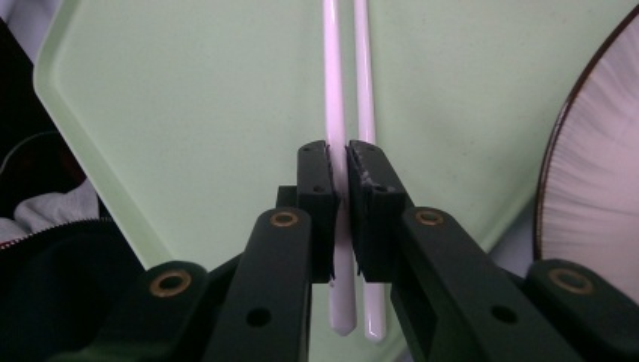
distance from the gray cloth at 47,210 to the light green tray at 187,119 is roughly 20.2 centimeters
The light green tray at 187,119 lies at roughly 19.8 centimeters from the camera.
